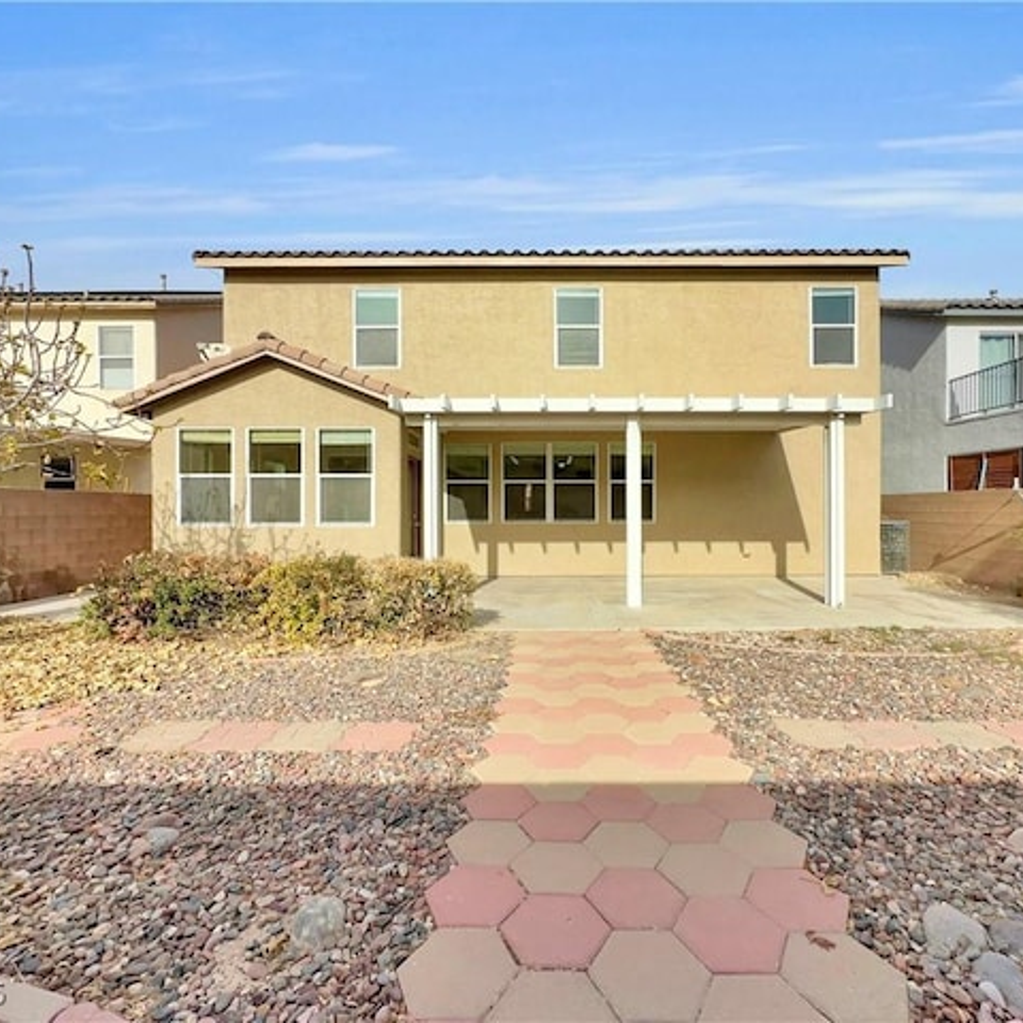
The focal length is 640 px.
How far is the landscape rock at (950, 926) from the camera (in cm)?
251.4
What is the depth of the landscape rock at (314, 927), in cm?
253.1
